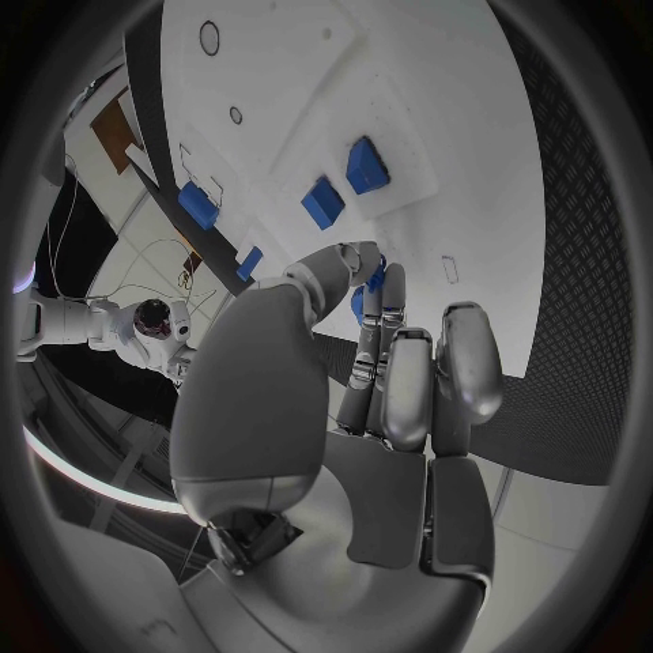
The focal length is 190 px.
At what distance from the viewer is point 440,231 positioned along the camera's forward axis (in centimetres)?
9.1

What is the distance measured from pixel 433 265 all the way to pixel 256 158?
0.145 meters

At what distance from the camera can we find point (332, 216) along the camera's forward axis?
0.104 m

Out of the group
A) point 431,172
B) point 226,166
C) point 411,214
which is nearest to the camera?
point 431,172

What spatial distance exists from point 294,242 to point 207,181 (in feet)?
0.372

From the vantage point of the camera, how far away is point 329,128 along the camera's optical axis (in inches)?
2.90

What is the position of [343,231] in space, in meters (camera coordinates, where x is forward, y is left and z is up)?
(0.128, -0.010, 0.056)

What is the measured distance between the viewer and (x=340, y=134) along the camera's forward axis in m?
0.074

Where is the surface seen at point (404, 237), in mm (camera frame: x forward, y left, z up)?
(109, -49, 47)

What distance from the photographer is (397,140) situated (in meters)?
0.064

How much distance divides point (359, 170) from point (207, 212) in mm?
240

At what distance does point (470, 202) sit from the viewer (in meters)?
0.068

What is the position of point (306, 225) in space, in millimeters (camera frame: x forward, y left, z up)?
(153, 20, 72)

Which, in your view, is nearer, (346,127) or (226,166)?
(346,127)

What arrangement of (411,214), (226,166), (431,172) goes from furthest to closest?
(226,166)
(411,214)
(431,172)

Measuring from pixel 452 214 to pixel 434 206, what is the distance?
10 millimetres

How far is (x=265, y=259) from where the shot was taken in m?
0.231

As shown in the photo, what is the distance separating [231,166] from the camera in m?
0.141

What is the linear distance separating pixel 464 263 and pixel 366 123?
8.5 cm

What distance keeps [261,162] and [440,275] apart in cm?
14.6

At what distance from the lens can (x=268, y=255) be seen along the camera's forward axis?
217 millimetres

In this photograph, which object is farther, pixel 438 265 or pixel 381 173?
pixel 438 265

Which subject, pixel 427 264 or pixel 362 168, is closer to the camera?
pixel 362 168
